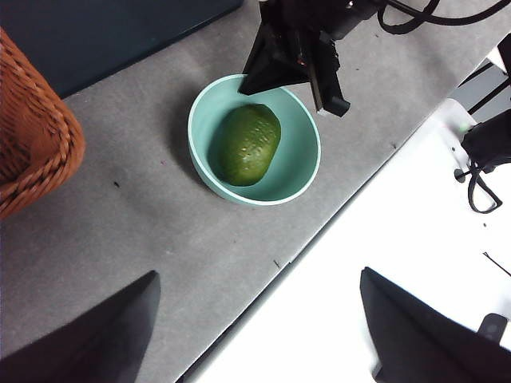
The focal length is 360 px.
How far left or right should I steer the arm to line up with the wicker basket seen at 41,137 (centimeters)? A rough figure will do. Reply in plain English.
About 15 centimeters left, I think.
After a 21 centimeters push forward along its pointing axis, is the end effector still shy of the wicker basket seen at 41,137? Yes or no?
No
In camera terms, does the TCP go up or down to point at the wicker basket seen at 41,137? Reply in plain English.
Should be up.
